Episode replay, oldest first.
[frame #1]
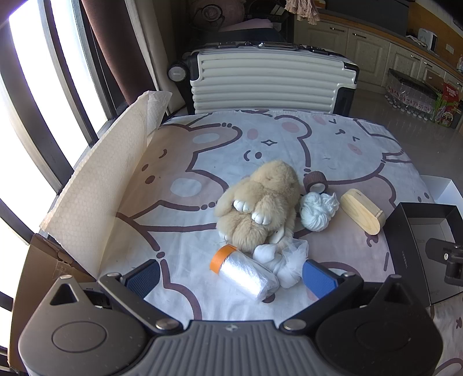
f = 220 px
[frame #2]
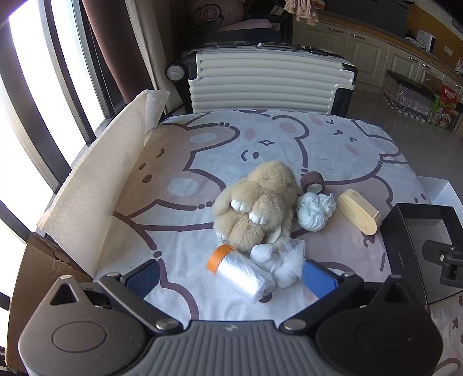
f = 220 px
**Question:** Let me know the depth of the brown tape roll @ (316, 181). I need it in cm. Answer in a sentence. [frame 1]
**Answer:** The photo places the brown tape roll @ (316, 181) at a depth of 35.1 centimeters.

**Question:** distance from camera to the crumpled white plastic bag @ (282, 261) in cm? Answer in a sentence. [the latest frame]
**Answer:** Judging by eye, the crumpled white plastic bag @ (282, 261) is 27.8 centimeters from the camera.

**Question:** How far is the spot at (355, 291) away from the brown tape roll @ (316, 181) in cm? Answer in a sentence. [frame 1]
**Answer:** The distance separating the spot at (355, 291) and the brown tape roll @ (316, 181) is roughly 30.1 centimeters.

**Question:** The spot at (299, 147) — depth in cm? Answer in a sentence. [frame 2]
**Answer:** The spot at (299, 147) lies at roughly 47.6 centimeters from the camera.

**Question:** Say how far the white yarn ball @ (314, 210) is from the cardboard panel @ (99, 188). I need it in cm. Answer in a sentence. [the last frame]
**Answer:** Going straight from the white yarn ball @ (314, 210) to the cardboard panel @ (99, 188) covers 35.4 centimeters.

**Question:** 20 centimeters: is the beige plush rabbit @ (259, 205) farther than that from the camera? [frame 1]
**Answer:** yes

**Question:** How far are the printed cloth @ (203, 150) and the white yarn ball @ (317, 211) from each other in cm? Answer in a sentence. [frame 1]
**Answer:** The actual distance between the printed cloth @ (203, 150) and the white yarn ball @ (317, 211) is close to 29.6 centimeters.

